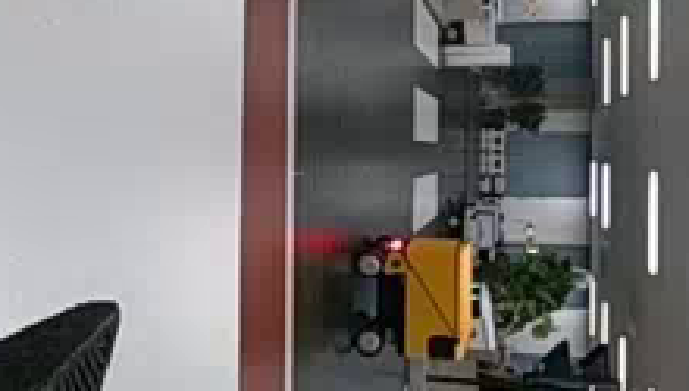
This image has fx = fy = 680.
Q1. How much farther into the scene does the spot at pixel <496, 289> lie than the spot at pixel <164, 189>? Roughly is fine.
A1. Roughly 871 centimetres

Q2. Which one is less deep in the scene, the spot at pixel <145, 176> or the spot at pixel <214, 189>?
A2. The spot at pixel <145, 176>

Q3. Which sits further from the lens, the spot at pixel <167, 70> or the spot at pixel <665, 292>?
A3. The spot at pixel <665, 292>

Q4. How much distance lies between the spot at pixel <145, 176> and the spot at pixel <167, 70>, point to point? Roughly is fine.
A4. Roughly 8 centimetres

